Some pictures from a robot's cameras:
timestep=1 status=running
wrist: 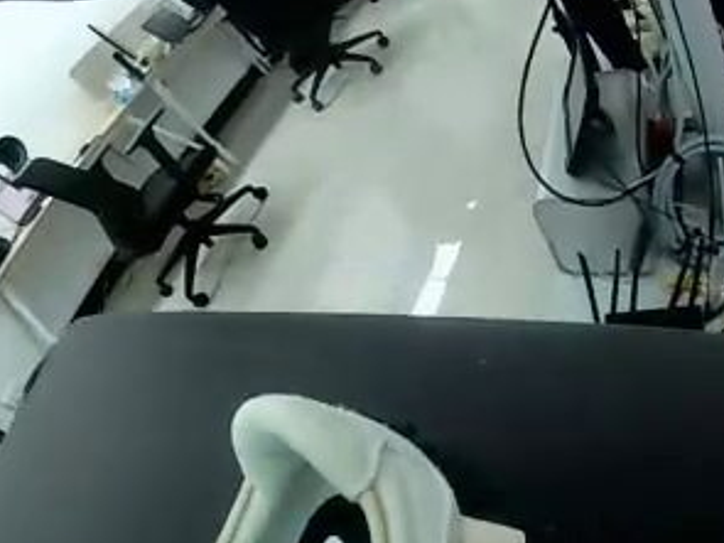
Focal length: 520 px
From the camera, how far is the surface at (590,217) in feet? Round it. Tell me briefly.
Roughly 3 ft from the viewpoint.
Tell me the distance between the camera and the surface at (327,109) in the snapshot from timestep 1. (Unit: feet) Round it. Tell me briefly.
9 ft.
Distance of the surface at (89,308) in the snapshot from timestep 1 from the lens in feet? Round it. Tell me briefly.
Roughly 10 ft.
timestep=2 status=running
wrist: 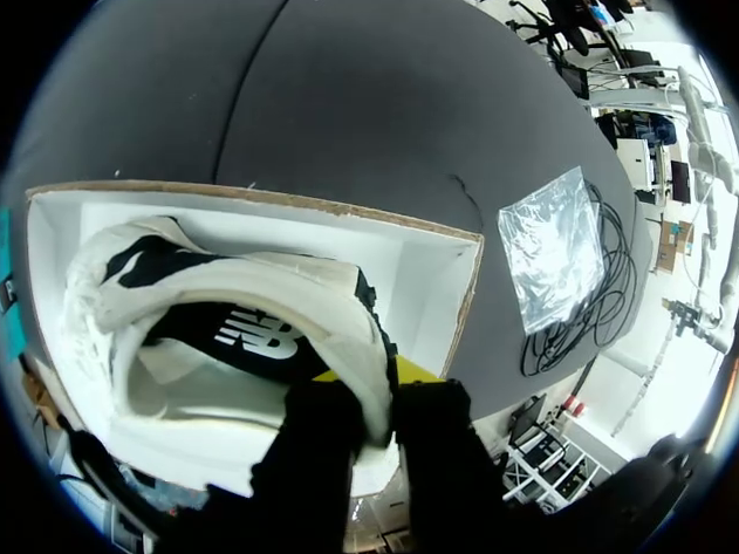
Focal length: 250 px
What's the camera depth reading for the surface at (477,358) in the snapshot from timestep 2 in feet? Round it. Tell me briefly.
It's about 1 ft away.
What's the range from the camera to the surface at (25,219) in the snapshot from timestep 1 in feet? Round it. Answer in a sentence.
The surface at (25,219) in the snapshot from timestep 1 sits about 8 ft away.
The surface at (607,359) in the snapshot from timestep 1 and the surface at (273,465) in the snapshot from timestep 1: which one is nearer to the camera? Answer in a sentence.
The surface at (273,465) in the snapshot from timestep 1 is nearer the lens.
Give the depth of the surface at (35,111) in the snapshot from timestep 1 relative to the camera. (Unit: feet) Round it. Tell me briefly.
It's 9 ft away.
